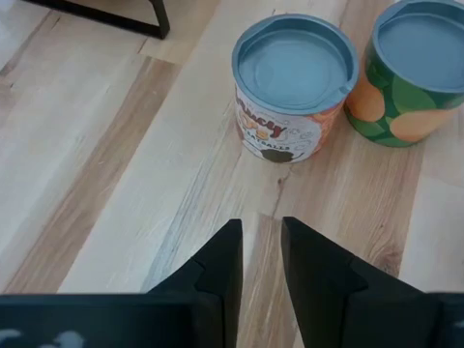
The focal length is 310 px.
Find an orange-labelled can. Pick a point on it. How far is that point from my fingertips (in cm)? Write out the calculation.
Where the fingertips would meet: at (261, 232), depth ≈ 11.0 cm
Orange-labelled can: at (292, 87), depth ≈ 16.3 cm
Ahead = object depth - fingertip depth = 16.3 - 11.0 = 5.3 cm
Right of the fingertips ≈ 2.1 cm
Down from the fingertips ≈ -6.6 cm
Total distance = √(ahead² + right² + down²) = √(5.3² + 2.1² + (-6.6)²) = 8.7 cm
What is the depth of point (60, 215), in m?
0.194
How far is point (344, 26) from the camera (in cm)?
24.1
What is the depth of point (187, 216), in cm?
19.1
